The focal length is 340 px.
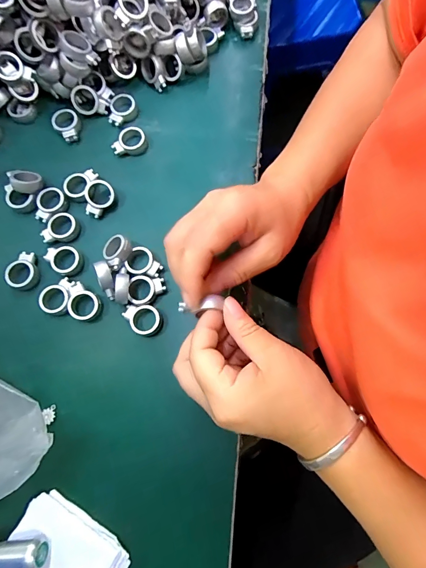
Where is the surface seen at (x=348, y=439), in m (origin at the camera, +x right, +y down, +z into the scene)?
(0.081, 0.093, 0.191)

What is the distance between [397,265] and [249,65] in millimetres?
295

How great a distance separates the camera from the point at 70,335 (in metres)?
0.310

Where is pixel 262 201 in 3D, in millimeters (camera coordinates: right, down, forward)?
(35, -56, 232)

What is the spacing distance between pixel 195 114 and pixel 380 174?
231 millimetres

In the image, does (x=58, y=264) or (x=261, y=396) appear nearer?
(x=261, y=396)

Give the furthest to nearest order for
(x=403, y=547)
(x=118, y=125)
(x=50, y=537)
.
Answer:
(x=118, y=125) → (x=50, y=537) → (x=403, y=547)

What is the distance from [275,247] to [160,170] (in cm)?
17.2

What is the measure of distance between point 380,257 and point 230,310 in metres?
0.102

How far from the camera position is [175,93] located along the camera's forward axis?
369 mm

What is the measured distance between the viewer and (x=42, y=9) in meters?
0.324

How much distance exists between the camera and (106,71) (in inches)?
14.51

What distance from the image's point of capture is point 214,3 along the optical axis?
1.192 ft

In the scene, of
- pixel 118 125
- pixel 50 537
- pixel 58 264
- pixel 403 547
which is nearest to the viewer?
pixel 403 547

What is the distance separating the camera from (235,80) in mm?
369

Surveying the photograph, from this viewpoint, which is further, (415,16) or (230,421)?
(415,16)

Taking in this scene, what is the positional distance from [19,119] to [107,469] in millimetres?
352

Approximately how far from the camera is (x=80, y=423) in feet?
0.939

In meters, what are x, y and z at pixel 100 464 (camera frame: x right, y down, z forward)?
(-0.089, 0.145, 0.273)

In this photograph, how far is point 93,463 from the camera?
0.898 ft

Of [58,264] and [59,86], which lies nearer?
[58,264]

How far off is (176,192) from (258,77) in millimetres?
156

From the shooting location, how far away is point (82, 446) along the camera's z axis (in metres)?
0.279
